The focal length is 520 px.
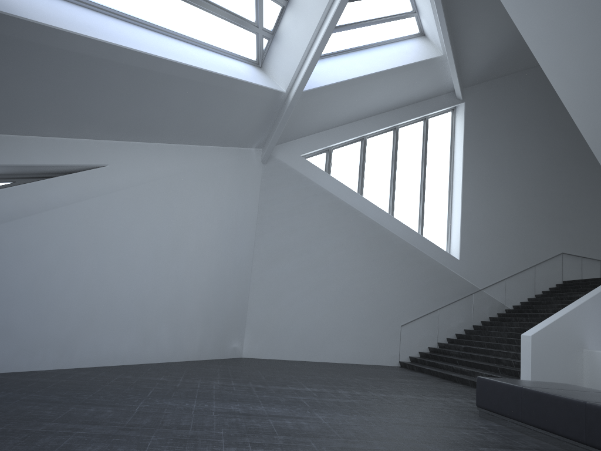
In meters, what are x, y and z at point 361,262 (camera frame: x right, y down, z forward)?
(1.93, 1.17, 16.39)

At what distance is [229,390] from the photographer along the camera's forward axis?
7.92 metres

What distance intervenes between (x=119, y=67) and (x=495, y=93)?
1558cm

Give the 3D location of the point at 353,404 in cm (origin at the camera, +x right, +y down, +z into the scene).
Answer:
(78, 264, 770)

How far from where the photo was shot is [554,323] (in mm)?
10504

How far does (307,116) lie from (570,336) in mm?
8893

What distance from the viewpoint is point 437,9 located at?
13.9m

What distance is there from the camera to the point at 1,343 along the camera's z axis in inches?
300

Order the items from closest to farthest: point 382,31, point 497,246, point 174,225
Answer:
point 174,225 < point 382,31 < point 497,246

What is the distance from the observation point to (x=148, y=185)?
1061 centimetres

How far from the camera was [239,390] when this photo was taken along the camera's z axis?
802 cm

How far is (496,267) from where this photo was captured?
18835 mm

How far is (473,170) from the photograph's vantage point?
745 inches

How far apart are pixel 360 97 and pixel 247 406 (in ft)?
37.4

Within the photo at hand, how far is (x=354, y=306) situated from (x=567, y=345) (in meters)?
6.61

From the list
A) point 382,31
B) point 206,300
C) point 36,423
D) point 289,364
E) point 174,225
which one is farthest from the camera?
point 382,31

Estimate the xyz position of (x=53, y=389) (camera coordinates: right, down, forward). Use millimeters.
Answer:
(-3147, 2092, 6637)

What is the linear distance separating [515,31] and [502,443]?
52.0ft

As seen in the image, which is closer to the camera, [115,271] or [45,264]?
[45,264]

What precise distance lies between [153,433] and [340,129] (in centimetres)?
1314

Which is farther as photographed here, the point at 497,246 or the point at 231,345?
the point at 497,246

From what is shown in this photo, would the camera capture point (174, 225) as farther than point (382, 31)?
No

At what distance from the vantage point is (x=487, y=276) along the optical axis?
732 inches
